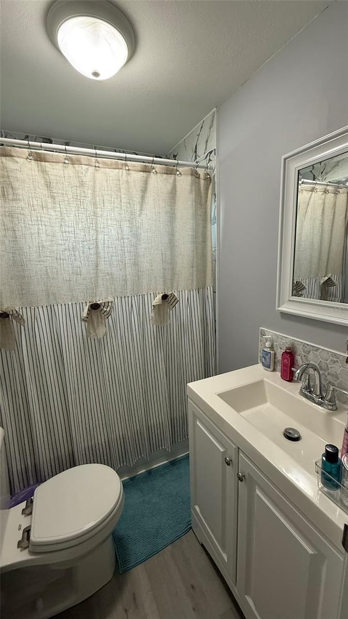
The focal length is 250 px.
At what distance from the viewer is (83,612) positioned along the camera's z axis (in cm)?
110

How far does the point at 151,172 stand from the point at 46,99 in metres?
0.70

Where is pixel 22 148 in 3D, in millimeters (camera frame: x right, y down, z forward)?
(-747, -793, 1234)

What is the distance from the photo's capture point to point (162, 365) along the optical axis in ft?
5.64

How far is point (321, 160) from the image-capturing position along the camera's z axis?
102cm

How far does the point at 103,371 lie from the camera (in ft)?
5.11

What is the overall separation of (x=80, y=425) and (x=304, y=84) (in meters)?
2.06

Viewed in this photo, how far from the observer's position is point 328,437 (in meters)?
0.97

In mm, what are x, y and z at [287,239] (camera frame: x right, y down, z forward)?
(547, -338, 1202)

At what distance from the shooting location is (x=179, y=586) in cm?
117

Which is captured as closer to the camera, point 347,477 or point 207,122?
point 347,477

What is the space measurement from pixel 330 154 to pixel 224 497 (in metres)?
1.45

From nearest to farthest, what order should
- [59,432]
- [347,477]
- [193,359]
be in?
[347,477] → [59,432] → [193,359]

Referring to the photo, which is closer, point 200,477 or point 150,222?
point 200,477

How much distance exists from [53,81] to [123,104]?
1.23 ft

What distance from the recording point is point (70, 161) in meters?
1.28

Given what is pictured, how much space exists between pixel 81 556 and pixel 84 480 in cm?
28

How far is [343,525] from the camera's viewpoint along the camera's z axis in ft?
1.85

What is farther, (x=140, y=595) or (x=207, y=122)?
(x=207, y=122)

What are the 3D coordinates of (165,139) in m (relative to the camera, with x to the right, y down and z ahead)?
(-0.07, -1.31, 1.93)

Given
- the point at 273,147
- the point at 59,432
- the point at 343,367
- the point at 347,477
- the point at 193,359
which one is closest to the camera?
the point at 347,477

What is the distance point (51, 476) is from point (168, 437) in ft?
2.57

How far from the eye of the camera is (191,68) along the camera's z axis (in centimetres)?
121
